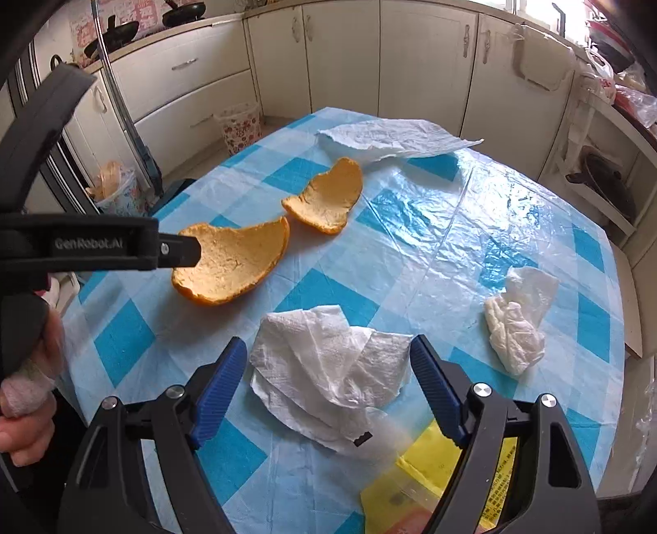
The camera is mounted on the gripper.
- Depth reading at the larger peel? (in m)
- 0.175 m
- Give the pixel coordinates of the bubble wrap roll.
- No bubble wrap roll in view
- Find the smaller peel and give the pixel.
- <327, 197>
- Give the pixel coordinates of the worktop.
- <431, 255>
